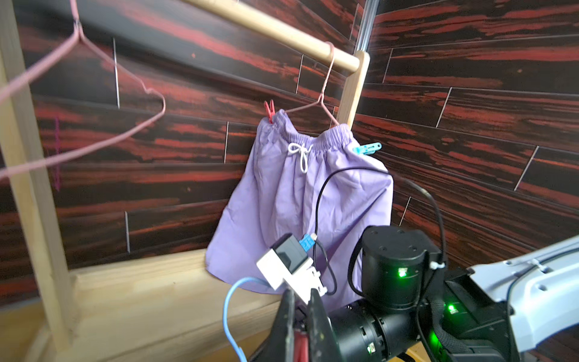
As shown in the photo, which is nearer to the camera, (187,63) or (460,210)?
(187,63)

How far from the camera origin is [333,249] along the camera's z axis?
41.2cm

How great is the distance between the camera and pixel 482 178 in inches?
22.21

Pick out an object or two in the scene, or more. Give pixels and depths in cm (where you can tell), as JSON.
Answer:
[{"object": "light blue clothespin", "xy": [367, 149], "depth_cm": 37.2}, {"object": "pink hanger", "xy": [321, 94]}, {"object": "wooden rack", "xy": [282, 27], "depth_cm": 34.1}, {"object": "lavender shorts", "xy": [298, 204], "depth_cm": 44.2}]

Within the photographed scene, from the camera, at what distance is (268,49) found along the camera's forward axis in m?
0.555

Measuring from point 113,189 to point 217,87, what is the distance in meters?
0.315

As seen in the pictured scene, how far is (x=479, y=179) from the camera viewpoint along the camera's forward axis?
56.8 cm

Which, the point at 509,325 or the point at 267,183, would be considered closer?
the point at 509,325

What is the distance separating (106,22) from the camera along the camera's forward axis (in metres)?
0.351

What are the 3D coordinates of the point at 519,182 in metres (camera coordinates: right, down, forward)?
(0.563, -0.003, 0.512)

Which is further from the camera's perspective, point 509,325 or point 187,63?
point 187,63

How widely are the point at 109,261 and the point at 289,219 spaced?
17.48 inches

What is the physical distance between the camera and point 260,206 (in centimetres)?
56.2

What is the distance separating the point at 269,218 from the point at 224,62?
1.244 ft

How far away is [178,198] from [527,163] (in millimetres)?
887

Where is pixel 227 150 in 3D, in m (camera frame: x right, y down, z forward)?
(-0.197, -0.088, 0.581)

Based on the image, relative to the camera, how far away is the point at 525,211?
0.510 m

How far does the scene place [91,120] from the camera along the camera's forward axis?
1.256 ft
